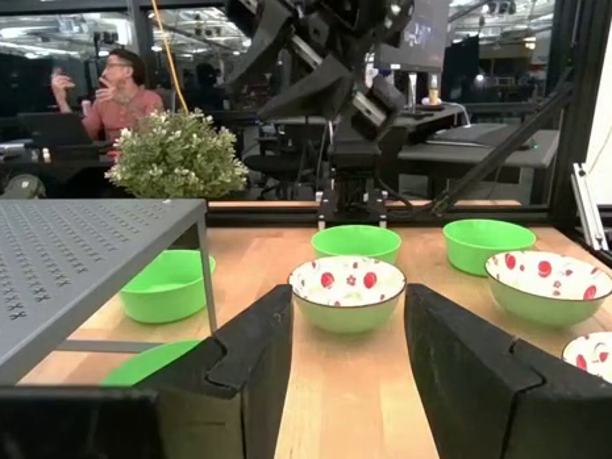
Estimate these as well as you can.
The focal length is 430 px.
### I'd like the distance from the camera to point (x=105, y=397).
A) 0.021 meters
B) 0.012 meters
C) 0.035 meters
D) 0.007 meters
C

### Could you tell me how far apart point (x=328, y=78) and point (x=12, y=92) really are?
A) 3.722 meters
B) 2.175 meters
A

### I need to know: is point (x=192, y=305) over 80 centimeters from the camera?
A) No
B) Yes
A

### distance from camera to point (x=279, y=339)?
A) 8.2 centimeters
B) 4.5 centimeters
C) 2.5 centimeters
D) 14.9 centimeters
A

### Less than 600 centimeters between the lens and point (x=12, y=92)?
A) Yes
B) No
A

